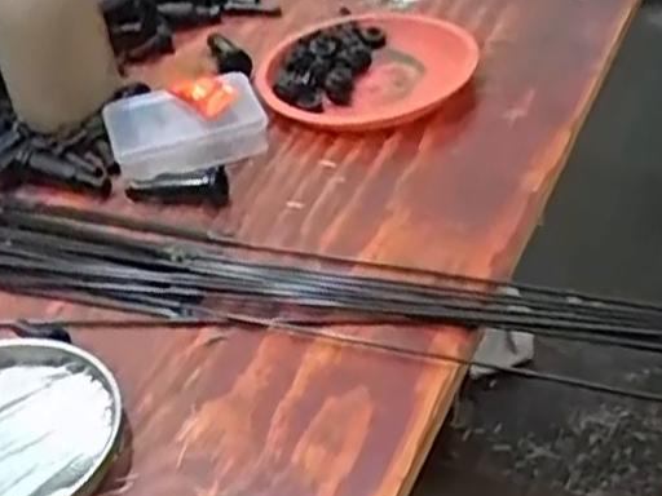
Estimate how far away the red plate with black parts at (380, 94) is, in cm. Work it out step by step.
Opposite edges: (255, 87), (480, 57)
True size ≈ 16.2 cm
Size in the image = √((480 − 255)² + (87 − 57)²) = 227 px
Focal length ≈ 980 px
Distance from the camera = focal length × true size / size in the image = 980 × 16.2 / 227 = 69.9 cm
